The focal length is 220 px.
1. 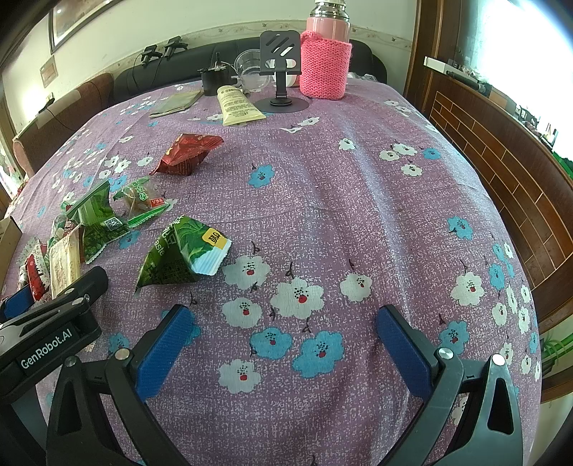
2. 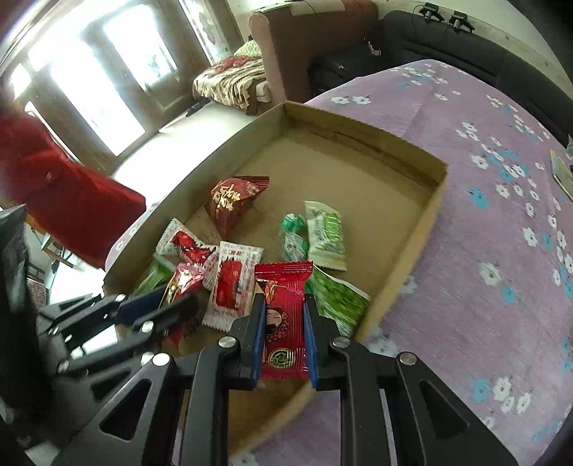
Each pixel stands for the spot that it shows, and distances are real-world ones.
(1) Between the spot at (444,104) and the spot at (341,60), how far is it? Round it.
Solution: 98 centimeters.
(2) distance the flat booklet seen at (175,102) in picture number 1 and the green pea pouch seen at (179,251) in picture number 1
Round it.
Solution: 38 centimeters.
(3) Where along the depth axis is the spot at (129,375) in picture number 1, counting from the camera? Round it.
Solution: 5 centimeters.
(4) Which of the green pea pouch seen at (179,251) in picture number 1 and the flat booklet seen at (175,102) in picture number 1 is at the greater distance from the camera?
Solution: The flat booklet.
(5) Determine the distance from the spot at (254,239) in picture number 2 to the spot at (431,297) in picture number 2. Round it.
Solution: 16 centimeters.
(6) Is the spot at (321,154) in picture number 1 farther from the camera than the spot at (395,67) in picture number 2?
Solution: Nope.
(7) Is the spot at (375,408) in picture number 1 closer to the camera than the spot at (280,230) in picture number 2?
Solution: Yep.
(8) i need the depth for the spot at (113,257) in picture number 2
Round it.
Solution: 25 centimeters.
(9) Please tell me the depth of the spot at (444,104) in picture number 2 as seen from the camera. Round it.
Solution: 24 centimeters.
